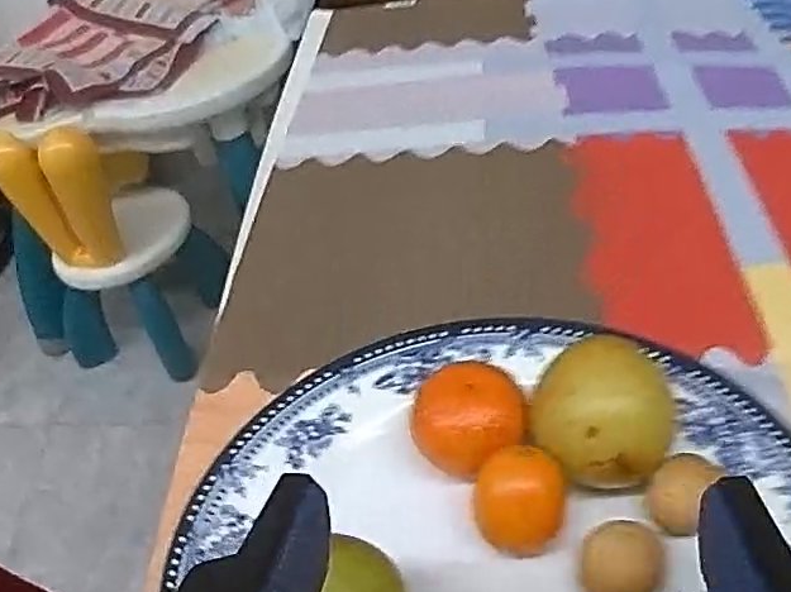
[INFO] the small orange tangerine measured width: 2.9cm
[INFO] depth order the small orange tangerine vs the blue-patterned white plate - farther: the blue-patterned white plate
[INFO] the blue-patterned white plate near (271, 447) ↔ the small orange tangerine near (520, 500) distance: 9.4cm
